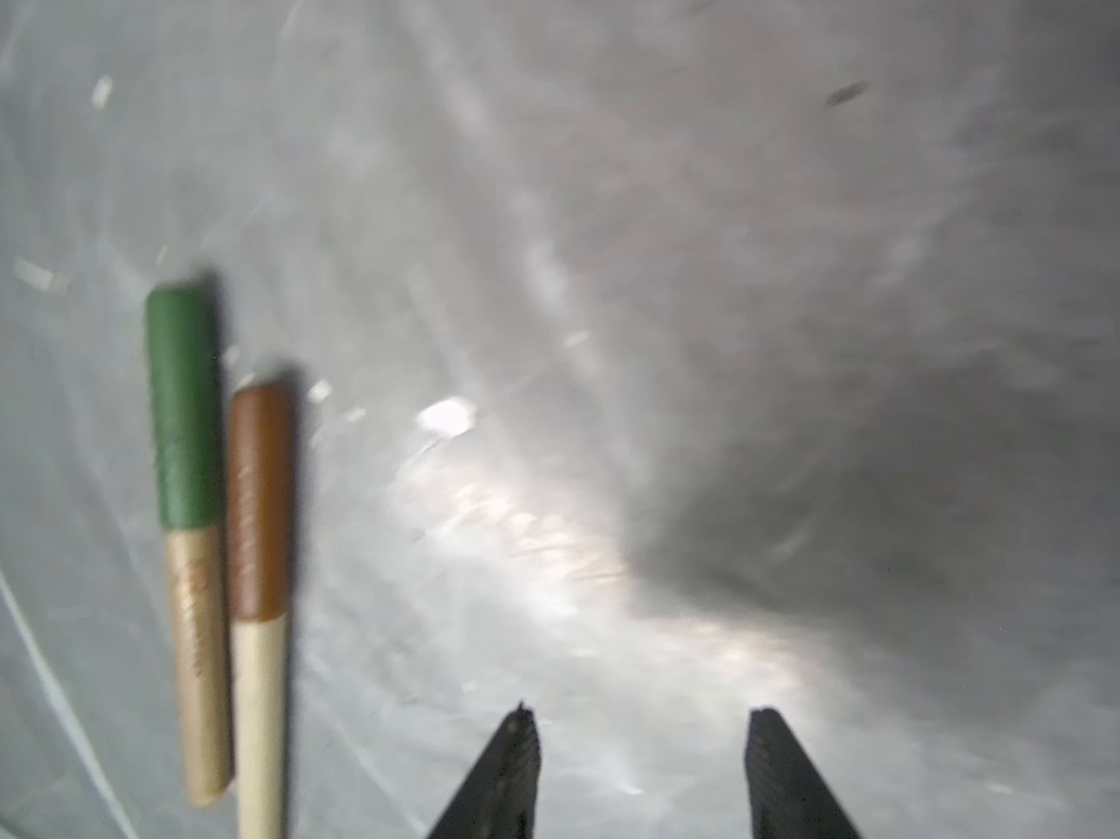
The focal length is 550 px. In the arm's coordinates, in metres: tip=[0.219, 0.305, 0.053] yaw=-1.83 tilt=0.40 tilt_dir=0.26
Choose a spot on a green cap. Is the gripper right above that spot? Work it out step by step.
Green cap: pixel (183, 370)
Going straight down, the gripper lands at: (666, 622)
Gap right in the picture ≈ -0.120 m
Gap up in the picture ≈ 0.057 m
Picture right, in the arm's axes = (cos(yaw), sin(yaw)) = (cos(-1.83), sin(-1.83)) = (-0.256, -0.967)
Picture up, in the arm's axes = (-sin(yaw), cos(yaw)) = (0.967, -0.256)
Move = gap right * picture right + gap up * picture up = -0.120 * (-0.256, -0.967) + 0.057 * (0.967, -0.256) = (0.086, 0.101) m
New position = tip + move = (0.219, 0.305) + (0.086, 0.101) = (0.305, 0.406) m
Length of the move = sqrt(0.086^2 + 0.101^2) = 0.133 m
Lined up (within 0.02 m)? 0.133 >= 0.02, so no
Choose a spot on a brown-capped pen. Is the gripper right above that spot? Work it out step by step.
Brown-capped pen: pixel (259, 408)
Going straight down, the gripper lands at: (666, 622)
Gap right in the picture ≈ -0.099 m
Gap up in the picture ≈ 0.048 m
Picture right, in the arm's axes = (cos(yaw), sin(yaw)) = (cos(-1.83), sin(-1.83)) = (-0.256, -0.967)
Picture up, in the arm's axes = (-sin(yaw), cos(yaw)) = (0.967, -0.256)
Move = gap right * picture right + gap up * picture up = -0.099 * (-0.256, -0.967) + 0.048 * (0.967, -0.256) = (0.072, 0.083) m
New position = tip + move = (0.219, 0.305) + (0.072, 0.083) = (0.291, 0.388) m
Length of the move = sqrt(0.072^2 + 0.083^2) = 0.110 m
Lined up (within 0.02 m)? 0.110 >= 0.02, so no
